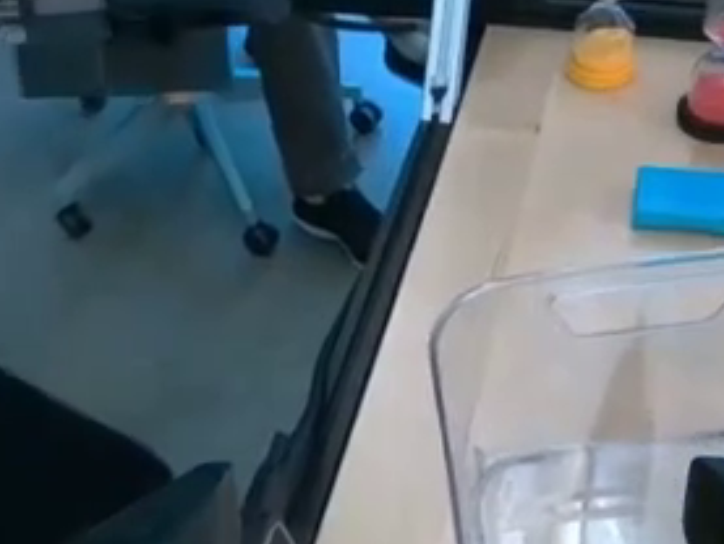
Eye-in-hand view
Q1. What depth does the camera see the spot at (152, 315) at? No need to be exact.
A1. 159 cm

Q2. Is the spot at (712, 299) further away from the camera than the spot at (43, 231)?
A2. no

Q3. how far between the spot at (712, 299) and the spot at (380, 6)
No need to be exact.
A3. 39 cm

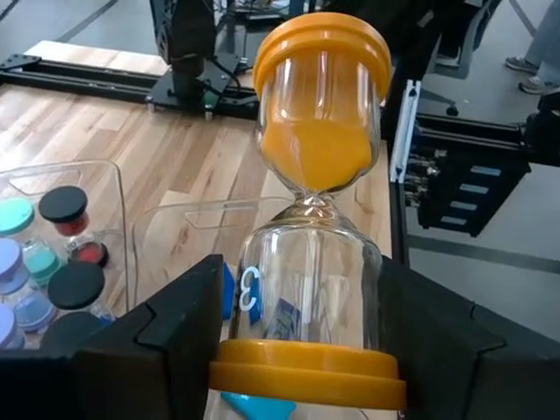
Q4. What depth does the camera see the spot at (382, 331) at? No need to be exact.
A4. 10 cm

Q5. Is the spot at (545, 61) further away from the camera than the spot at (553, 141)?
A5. yes

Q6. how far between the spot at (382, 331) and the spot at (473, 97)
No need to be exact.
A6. 289 cm

